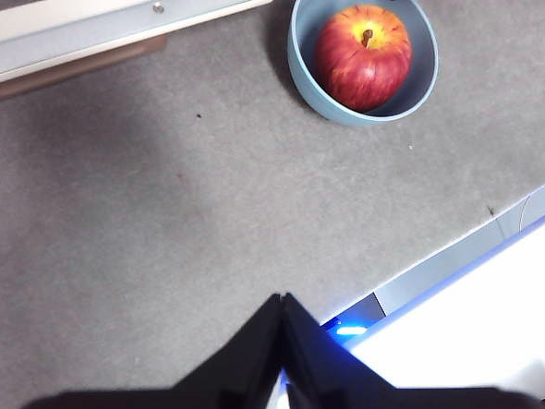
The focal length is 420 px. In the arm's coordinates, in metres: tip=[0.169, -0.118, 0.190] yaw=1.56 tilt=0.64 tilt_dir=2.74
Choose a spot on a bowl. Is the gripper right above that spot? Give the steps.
Bowl: pixel (425, 66)
Spot straight below the gripper: (213, 320)
Offset right in the picture ≈ 0.148 m
Offset up in the picture ≈ 0.190 m
Picture right, in the arm's axes = (cos(yaw), sin(yaw)) = (cos(1.56), sin(1.56)) = (0.011, 1.000)
Picture up, in the arm's axes = (-sin(yaw), cos(yaw)) = (-1.000, 0.011)
Move = offset right * picture right + offset up * picture up = 0.148 * (0.011, 1.000) + 0.190 * (-1.000, 0.011) = (-0.188, 0.150) m
Target = tip + move = (0.169, -0.118) + (-0.188, 0.150) = (-0.019, 0.032) m
Distance to move = sqrt((-0.188)^2 + 0.150^2) = 0.241 m
Lined up (within 0.02 m)? 0.241 >= 0.02, so no
